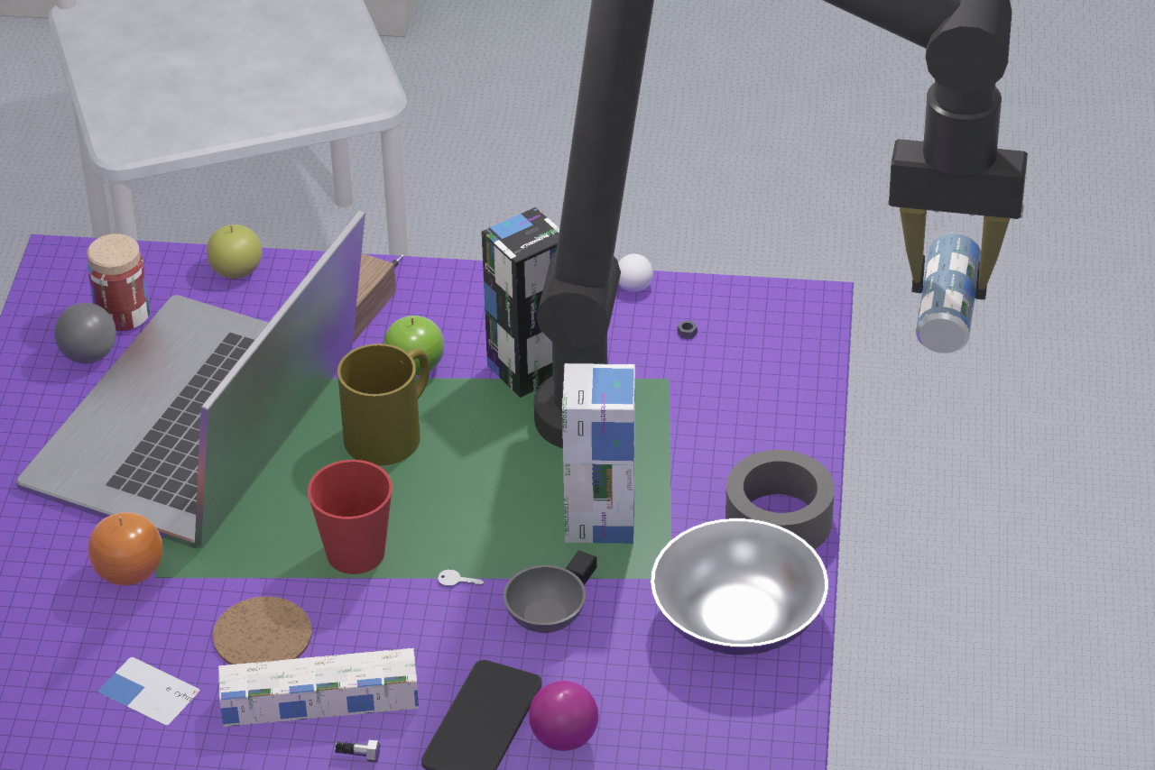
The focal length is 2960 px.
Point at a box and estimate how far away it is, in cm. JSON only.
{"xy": [517, 298], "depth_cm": 310.5}
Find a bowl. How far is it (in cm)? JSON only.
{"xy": [544, 598], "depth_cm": 297.4}
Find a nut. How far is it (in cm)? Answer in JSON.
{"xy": [687, 329], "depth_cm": 328.0}
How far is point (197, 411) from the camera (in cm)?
317.1
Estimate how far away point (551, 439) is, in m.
3.136
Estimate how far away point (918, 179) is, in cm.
286.1
